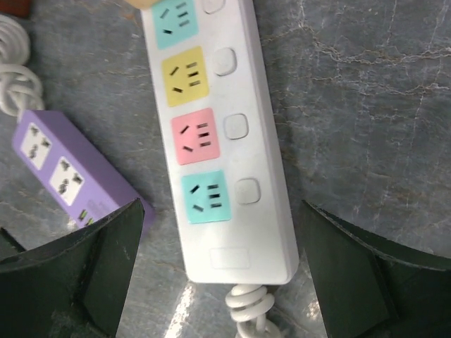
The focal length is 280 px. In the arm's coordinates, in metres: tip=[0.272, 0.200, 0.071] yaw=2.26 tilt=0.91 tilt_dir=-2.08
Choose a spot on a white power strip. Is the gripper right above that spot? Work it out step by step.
White power strip: pixel (224, 160)
Going straight down, the gripper lands at: (241, 200)
Offset right in the picture ≈ -0.012 m
Offset up in the picture ≈ 0.025 m
Picture right, in the arm's axes = (cos(yaw), sin(yaw)) = (cos(2.26), sin(2.26)) = (-0.636, 0.772)
Picture up, in the arm's axes = (-sin(yaw), cos(yaw)) = (-0.772, -0.636)
Move = offset right * picture right + offset up * picture up = -0.012 * (-0.636, 0.772) + 0.025 * (-0.772, -0.636) = (-0.012, -0.025) m
New position = tip + move = (0.272, 0.200) + (-0.012, -0.025) = (0.260, 0.175) m
Distance to move = sqrt((-0.012)^2 + (-0.025)^2) = 0.028 m
Lined up (within 0.02 m)? 0.028 >= 0.02, so no
